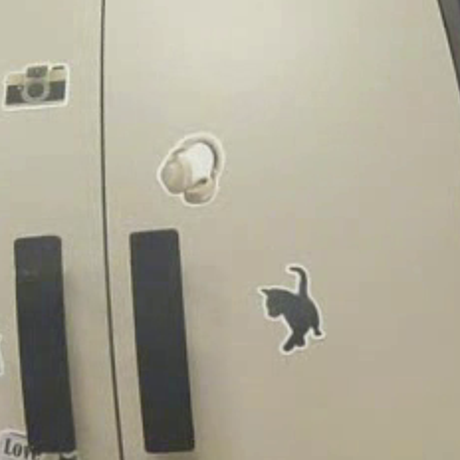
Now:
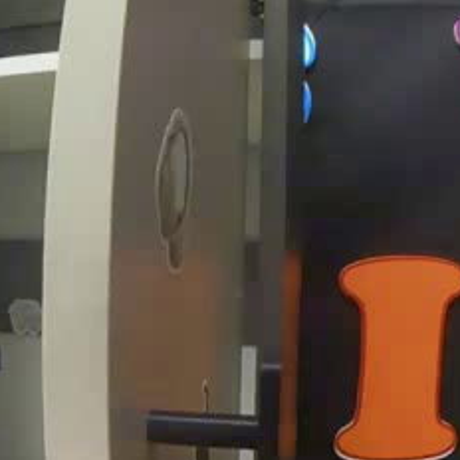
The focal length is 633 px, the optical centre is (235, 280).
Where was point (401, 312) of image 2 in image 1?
hidden
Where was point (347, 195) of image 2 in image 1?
hidden
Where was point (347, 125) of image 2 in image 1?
hidden
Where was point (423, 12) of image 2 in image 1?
hidden
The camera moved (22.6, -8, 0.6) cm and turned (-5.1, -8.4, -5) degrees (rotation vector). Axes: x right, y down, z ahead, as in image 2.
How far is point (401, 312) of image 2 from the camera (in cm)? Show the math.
Same point in image 1: hidden, so can't triangulate
Depth ≈ 87.9 cm
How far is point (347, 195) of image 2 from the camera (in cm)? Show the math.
Same point in image 1: hidden, so can't triangulate
Depth ≈ 89.3 cm
